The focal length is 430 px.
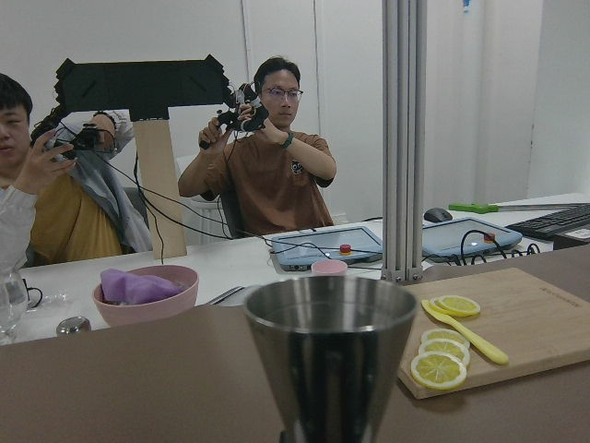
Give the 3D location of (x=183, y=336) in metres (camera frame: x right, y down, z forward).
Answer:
(-0.160, 0.161, 0.614)

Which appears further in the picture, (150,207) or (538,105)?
(538,105)

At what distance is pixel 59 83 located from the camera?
107.4cm

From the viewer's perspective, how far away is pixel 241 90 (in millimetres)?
1269

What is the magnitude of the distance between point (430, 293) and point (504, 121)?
7.095 ft

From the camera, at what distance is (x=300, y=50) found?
2529 millimetres

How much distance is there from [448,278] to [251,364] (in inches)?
14.98

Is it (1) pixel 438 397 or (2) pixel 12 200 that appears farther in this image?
(2) pixel 12 200

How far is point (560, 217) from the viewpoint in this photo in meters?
1.329

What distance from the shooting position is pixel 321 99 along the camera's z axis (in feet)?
8.659

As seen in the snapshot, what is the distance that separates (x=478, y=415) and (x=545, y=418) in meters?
0.063

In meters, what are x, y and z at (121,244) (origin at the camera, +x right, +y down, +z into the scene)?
(-0.642, 0.074, 1.578)

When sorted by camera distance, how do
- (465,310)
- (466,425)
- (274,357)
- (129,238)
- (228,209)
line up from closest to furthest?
(274,357) → (466,425) → (465,310) → (129,238) → (228,209)

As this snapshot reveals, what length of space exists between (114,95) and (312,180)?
0.791 m

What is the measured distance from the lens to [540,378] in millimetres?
483

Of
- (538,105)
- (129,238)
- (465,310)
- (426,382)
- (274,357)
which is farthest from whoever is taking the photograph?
(538,105)

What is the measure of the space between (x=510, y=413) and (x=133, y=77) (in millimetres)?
1088

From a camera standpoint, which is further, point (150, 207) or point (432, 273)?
point (150, 207)

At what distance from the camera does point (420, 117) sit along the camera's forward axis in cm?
66.9

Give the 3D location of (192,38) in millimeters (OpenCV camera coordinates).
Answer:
(-568, -1019, 2351)

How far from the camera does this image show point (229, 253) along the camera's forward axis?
125.9 cm

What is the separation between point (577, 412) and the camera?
0.430m

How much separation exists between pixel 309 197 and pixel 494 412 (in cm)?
127.9
